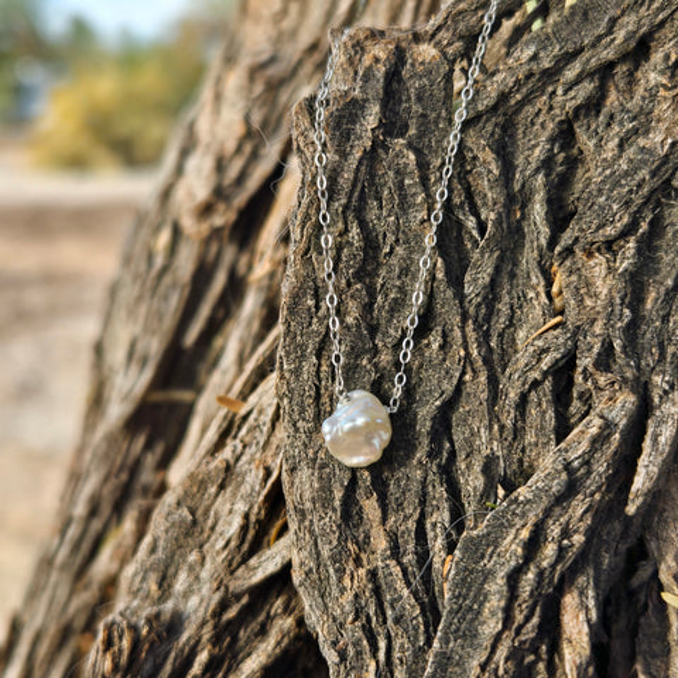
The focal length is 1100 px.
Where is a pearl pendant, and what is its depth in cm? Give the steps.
Pixel: (358, 430)
Endpoints: (348, 465), (367, 393)
Size in the image = √((367 - 348)² + (465 - 393)²) = 74 px
Physical size ≈ 1.1 cm
Depth = focal length × physical size / size in the image = 1100 × 1.1 / 74 = 16.4 cm
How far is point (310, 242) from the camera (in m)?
0.171
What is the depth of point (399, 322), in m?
0.171
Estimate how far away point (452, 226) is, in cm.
17.2
